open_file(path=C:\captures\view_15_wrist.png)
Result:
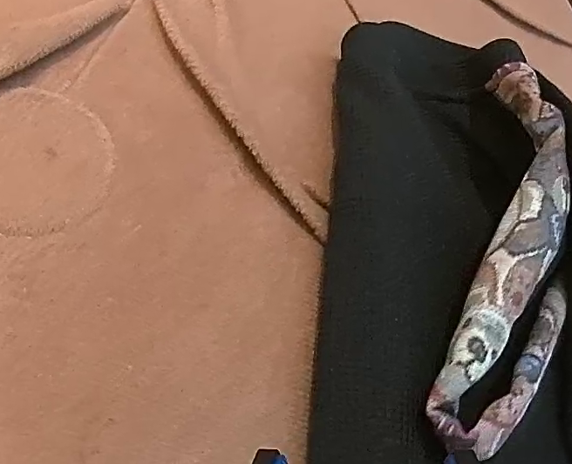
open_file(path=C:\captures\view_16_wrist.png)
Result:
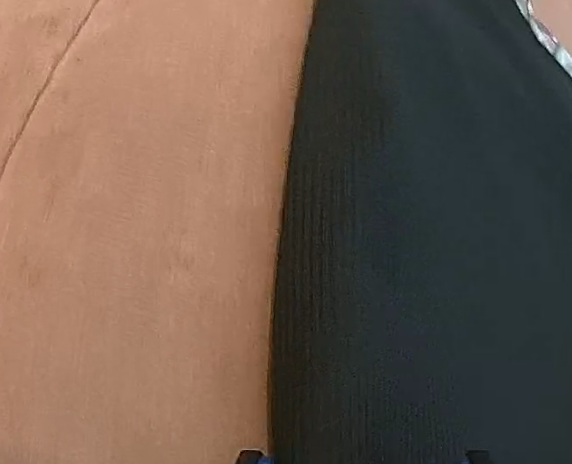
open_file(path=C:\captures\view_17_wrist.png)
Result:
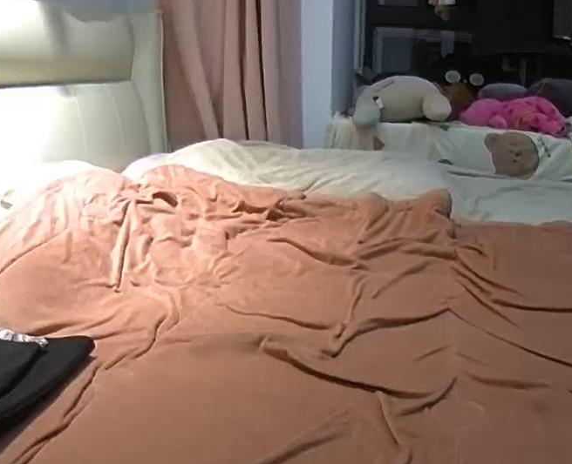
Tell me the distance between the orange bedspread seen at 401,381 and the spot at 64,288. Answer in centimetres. 55.3cm
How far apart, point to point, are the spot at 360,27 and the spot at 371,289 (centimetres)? 188.3cm
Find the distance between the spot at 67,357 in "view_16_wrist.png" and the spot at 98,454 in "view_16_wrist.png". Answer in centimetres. 2.2cm
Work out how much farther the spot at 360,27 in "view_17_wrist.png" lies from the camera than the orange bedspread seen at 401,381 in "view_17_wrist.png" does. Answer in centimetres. 182.4cm
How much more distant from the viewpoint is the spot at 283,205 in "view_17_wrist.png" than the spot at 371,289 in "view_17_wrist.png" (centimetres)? 38.9cm
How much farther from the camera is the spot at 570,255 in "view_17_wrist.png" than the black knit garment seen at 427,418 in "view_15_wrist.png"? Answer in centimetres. 74.8cm
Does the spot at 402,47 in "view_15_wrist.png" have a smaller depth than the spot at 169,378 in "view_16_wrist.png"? No
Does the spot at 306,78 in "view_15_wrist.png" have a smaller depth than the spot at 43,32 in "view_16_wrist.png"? No
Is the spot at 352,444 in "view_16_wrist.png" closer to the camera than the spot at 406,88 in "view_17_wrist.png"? Yes
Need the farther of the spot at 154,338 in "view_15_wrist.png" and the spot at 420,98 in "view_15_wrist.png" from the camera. The spot at 420,98 in "view_15_wrist.png"
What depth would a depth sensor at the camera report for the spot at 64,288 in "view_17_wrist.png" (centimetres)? 81.3cm
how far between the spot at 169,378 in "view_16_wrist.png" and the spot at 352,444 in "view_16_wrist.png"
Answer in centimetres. 4.7cm
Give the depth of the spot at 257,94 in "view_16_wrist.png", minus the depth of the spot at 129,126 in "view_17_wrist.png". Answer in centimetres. -161.5cm
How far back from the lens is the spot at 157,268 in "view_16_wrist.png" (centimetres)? 13.0cm
